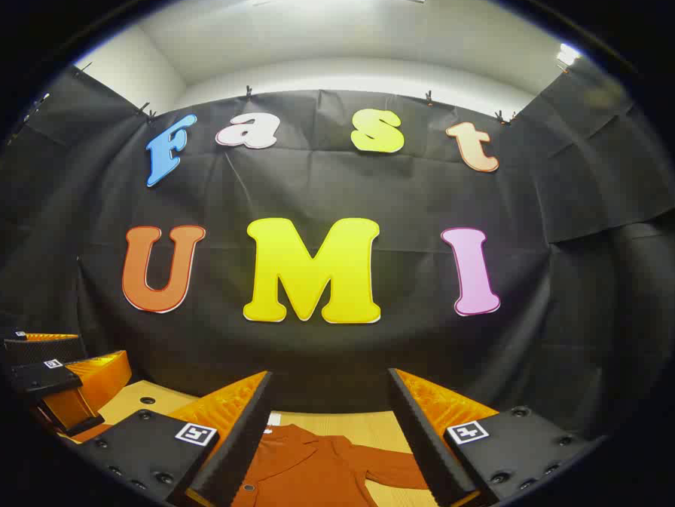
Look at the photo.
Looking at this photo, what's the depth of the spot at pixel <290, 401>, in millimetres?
576 mm

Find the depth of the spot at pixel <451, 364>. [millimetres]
597 mm

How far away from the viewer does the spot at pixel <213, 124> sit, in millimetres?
740 mm

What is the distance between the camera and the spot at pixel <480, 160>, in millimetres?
768 mm

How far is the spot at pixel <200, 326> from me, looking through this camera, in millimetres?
562 mm

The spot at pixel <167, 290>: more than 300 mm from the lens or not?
yes

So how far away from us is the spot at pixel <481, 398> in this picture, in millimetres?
583 mm

